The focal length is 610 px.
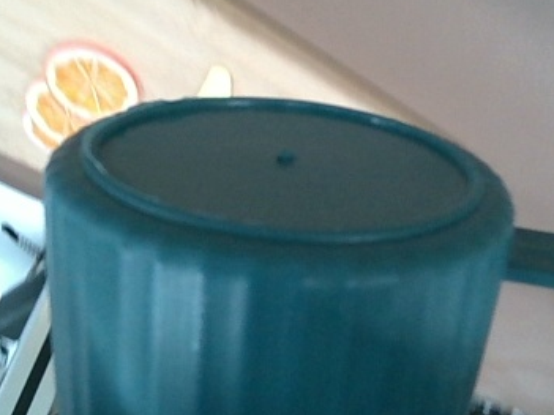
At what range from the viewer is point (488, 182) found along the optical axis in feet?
0.331

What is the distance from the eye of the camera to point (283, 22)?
0.334m

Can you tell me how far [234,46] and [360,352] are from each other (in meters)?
0.278

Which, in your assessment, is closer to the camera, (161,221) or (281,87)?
(161,221)

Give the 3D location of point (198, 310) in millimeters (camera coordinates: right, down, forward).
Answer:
(-10, 13, 78)

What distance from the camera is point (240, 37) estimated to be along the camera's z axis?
12.94 inches

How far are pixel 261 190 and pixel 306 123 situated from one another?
34 mm

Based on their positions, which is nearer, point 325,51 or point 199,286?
point 199,286

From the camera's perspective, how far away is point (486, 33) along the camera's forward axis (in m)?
0.310

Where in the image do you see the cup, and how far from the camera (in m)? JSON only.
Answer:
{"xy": [269, 321], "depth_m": 0.077}

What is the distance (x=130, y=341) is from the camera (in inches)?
3.29

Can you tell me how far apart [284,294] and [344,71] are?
0.958 ft

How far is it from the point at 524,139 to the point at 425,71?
0.264 feet

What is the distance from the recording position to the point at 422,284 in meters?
0.080

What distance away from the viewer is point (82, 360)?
0.302 ft

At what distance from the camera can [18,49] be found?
14.82 inches

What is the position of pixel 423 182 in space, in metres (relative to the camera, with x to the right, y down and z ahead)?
(0.024, -0.004, 0.099)
